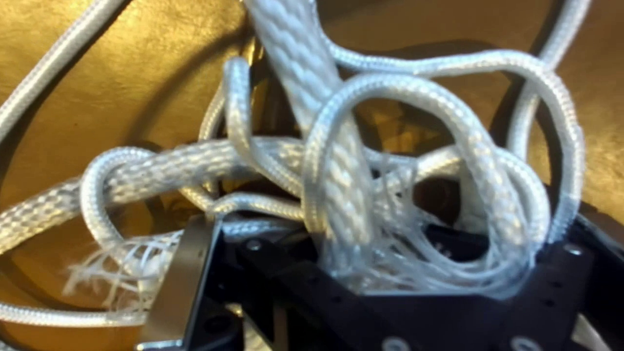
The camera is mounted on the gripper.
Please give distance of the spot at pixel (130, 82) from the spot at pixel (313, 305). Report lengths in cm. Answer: 10.4
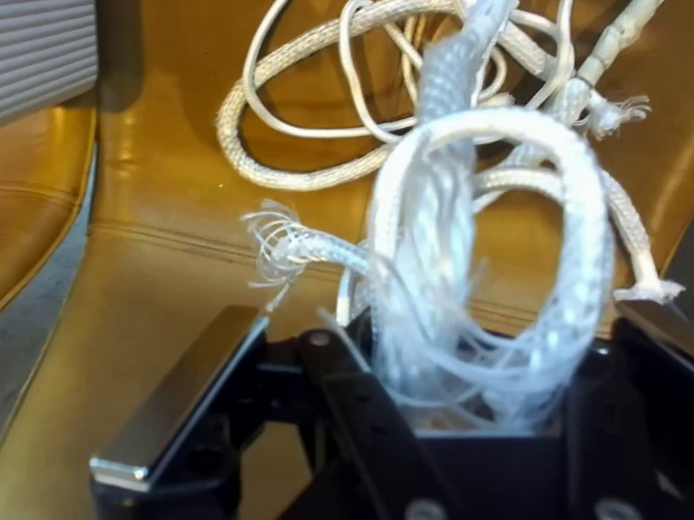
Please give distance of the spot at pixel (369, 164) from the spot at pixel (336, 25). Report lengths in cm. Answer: 9.1
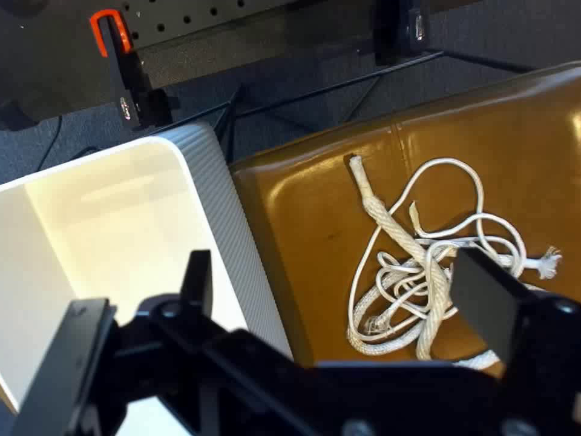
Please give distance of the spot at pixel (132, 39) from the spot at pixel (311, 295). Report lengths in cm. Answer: 38.6
